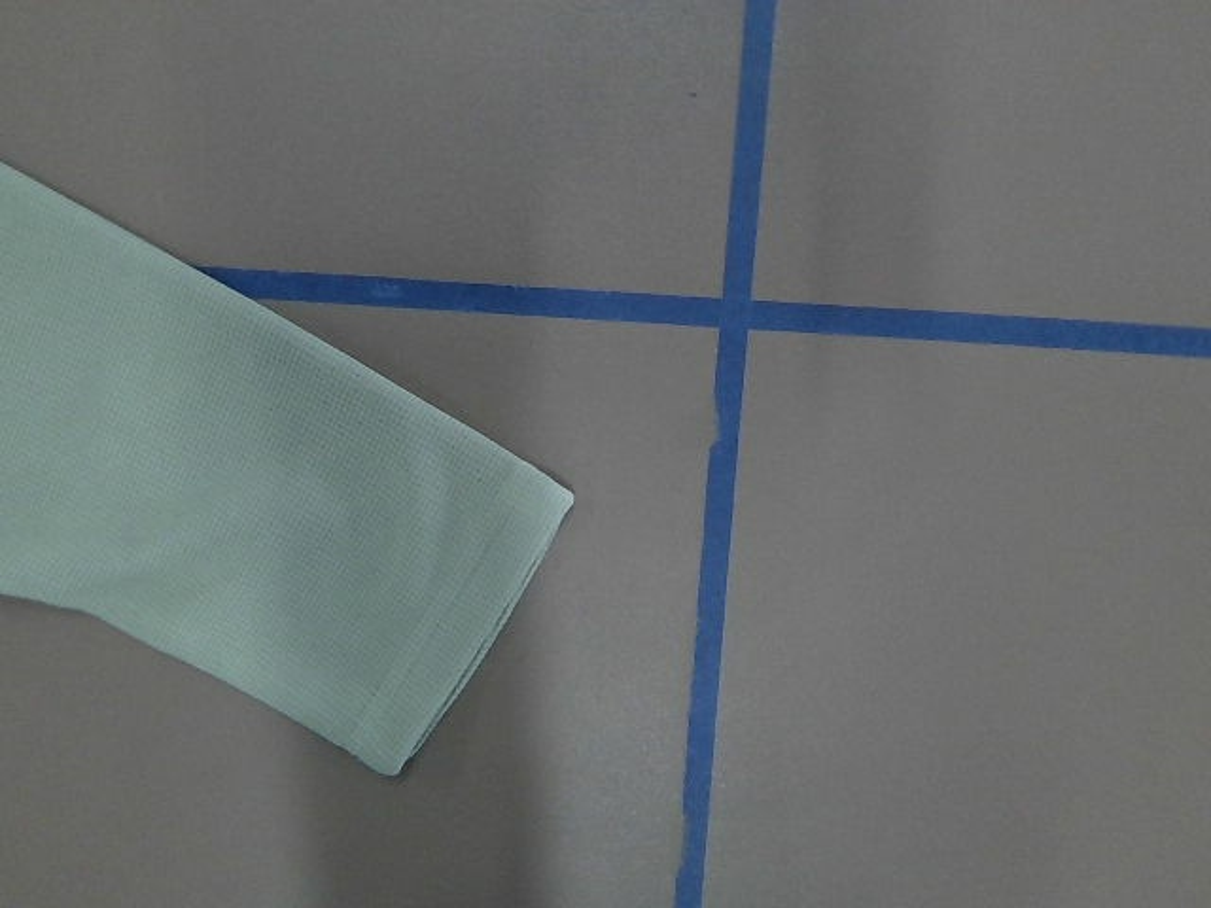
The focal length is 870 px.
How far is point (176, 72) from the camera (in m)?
0.30
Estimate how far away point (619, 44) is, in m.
0.29
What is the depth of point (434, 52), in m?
0.29
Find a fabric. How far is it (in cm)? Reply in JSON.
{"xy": [224, 490], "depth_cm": 31.4}
